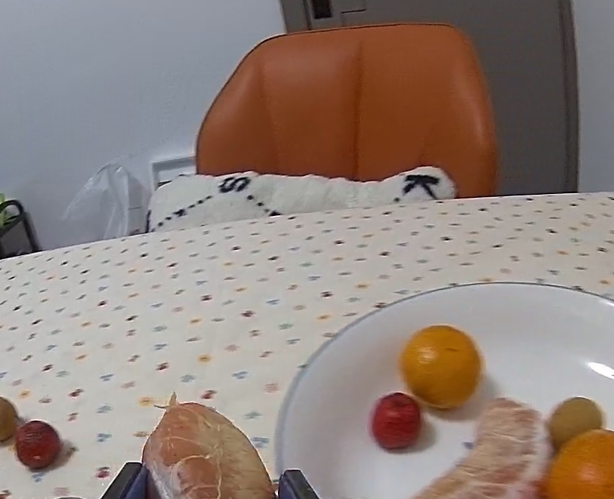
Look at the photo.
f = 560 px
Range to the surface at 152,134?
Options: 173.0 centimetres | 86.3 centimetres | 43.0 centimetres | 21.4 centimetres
173.0 centimetres
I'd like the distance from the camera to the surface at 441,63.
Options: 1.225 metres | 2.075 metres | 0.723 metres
0.723 metres
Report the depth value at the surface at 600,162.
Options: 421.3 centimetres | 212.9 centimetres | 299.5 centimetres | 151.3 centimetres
151.3 centimetres
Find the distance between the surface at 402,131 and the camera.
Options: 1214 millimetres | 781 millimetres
781 millimetres
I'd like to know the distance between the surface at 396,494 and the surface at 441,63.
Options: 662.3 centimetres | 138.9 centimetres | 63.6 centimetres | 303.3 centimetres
63.6 centimetres
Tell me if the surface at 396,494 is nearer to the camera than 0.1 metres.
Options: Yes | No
No
